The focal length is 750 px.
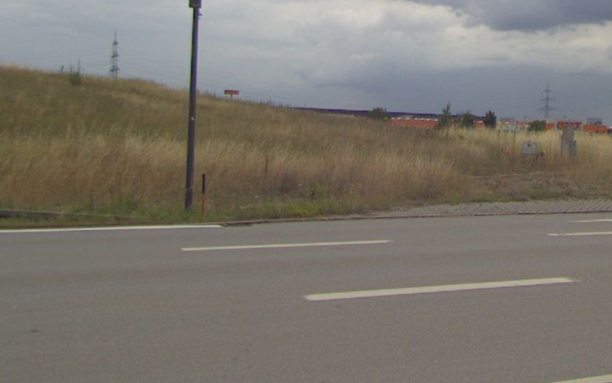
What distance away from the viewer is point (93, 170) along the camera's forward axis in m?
19.2

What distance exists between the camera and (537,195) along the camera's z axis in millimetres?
19037

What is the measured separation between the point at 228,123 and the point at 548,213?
17.5m

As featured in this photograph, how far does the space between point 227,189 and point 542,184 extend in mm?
8890

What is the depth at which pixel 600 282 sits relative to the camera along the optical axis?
24.8 ft

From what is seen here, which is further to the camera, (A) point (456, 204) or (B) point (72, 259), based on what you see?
(A) point (456, 204)

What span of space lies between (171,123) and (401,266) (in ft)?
65.7

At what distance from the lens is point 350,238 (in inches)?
433

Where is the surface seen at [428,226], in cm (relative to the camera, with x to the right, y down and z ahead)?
(213, 57, 1285)

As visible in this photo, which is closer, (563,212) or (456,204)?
(563,212)

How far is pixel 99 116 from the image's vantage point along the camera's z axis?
1124 inches

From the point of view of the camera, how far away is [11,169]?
60.9ft

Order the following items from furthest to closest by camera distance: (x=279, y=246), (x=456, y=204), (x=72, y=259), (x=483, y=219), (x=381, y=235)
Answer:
(x=456, y=204) > (x=483, y=219) > (x=381, y=235) > (x=279, y=246) > (x=72, y=259)

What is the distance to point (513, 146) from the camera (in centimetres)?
3061

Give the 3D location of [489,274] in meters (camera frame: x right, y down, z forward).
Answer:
(2.01, 0.88, 8.06)

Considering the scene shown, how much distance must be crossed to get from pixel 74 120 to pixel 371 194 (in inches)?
548

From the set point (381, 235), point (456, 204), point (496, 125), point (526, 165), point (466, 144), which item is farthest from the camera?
point (496, 125)

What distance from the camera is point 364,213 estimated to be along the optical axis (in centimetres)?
1506

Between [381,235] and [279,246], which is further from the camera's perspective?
[381,235]

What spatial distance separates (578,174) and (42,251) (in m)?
17.8

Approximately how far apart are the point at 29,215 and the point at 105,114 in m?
16.4

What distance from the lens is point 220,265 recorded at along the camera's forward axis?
28.5 ft

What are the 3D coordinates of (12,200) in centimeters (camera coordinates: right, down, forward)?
(-594, 15, 1659)
